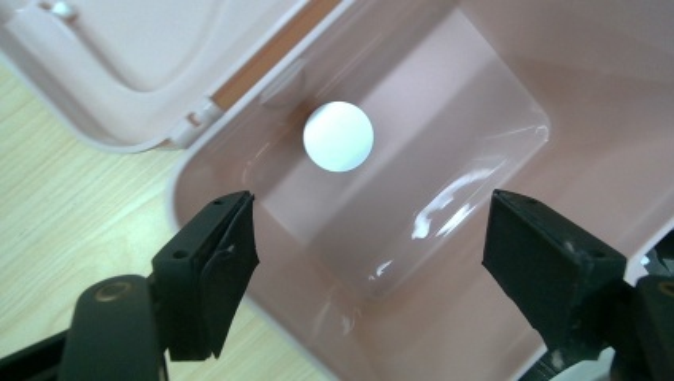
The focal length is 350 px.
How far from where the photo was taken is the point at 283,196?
0.831 feet

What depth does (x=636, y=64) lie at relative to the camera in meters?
0.187

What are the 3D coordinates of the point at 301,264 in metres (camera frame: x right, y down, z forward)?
(-0.024, 0.050, 0.234)

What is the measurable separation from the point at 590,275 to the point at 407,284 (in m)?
0.207

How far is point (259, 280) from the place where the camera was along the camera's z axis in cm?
15.0

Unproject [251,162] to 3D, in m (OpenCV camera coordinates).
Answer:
(-0.061, -0.020, 0.248)

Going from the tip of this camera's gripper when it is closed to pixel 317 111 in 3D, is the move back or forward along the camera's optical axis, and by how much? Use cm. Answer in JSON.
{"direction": "forward", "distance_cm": 8.3}

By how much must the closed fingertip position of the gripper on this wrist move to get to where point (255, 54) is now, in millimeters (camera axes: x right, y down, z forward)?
(-39, -57, 11)

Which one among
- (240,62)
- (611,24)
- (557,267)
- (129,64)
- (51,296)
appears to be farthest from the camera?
(51,296)

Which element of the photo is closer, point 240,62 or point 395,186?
point 240,62

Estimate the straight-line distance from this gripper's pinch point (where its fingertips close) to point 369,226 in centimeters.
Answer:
15.1

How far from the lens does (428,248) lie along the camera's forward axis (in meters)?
0.268

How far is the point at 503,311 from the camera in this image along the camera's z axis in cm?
17.5

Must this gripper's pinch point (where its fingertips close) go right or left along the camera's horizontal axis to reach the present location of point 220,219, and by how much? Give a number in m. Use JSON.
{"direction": "left", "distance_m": 0.038}

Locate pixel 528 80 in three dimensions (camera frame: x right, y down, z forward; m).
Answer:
(0.143, -0.083, 0.256)

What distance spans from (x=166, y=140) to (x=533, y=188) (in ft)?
0.760

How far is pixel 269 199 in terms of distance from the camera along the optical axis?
0.252 metres

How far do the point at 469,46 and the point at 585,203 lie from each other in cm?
13.9

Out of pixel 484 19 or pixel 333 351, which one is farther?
pixel 484 19

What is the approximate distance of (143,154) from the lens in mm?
241

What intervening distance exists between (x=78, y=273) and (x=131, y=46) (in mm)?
183

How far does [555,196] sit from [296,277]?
6.58 inches

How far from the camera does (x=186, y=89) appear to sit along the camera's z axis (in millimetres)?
139

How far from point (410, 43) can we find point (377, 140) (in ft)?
0.244

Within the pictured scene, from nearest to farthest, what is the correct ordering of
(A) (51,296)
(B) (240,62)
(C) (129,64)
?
(B) (240,62), (C) (129,64), (A) (51,296)

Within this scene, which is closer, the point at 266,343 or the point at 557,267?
the point at 557,267

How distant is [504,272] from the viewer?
0.301ft
